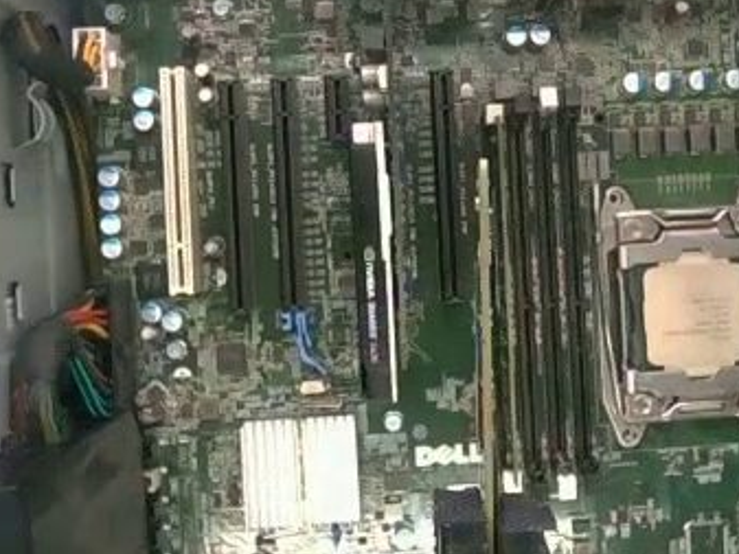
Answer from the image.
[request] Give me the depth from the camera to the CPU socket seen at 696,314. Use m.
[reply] 0.335 metres
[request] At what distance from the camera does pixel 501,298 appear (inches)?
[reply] 13.3 inches
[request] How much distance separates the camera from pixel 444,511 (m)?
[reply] 0.148 metres
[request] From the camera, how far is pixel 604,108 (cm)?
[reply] 33.7 centimetres
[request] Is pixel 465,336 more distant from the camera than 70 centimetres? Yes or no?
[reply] no
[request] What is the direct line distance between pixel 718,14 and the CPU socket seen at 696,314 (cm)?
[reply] 12.1 centimetres
